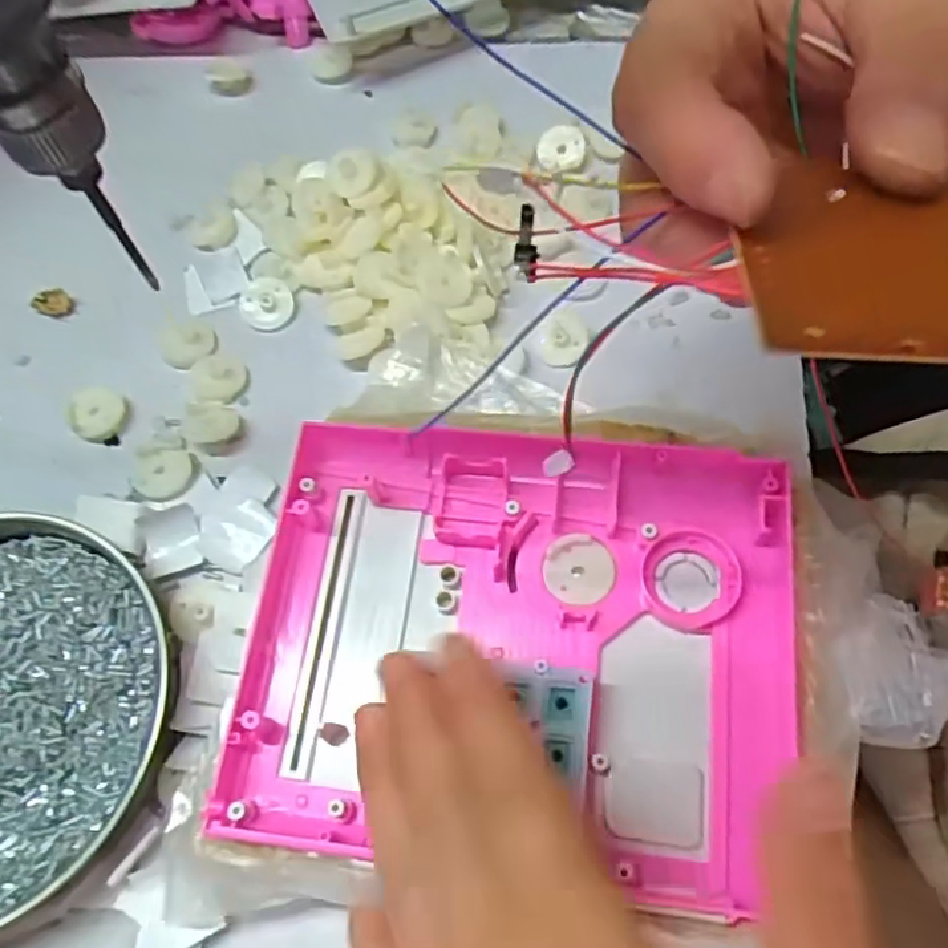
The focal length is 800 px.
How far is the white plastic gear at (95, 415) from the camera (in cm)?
33.5
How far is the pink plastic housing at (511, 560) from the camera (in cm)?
25.0
